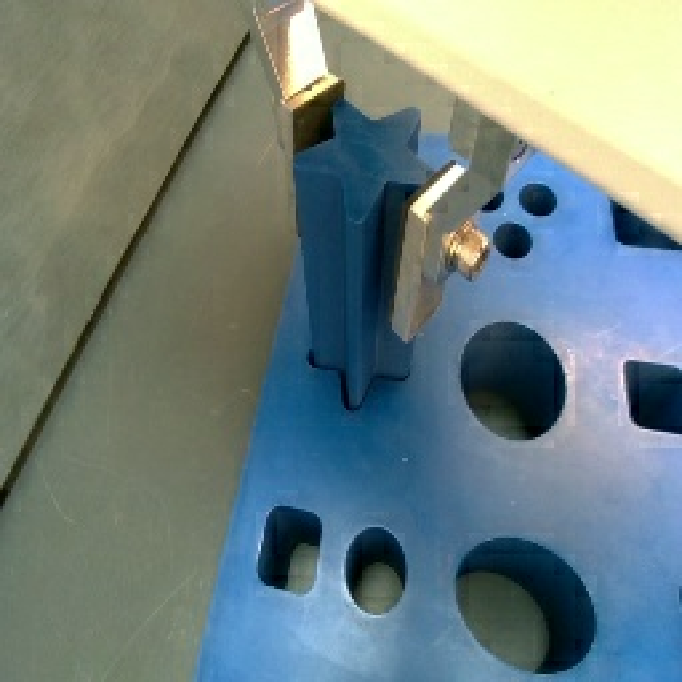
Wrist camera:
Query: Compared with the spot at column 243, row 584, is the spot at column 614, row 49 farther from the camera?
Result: no
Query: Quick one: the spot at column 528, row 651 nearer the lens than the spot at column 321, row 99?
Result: no
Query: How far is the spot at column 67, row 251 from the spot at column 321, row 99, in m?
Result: 0.220
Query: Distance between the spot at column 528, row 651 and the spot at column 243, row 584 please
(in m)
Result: 0.122
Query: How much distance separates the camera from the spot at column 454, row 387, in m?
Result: 0.176
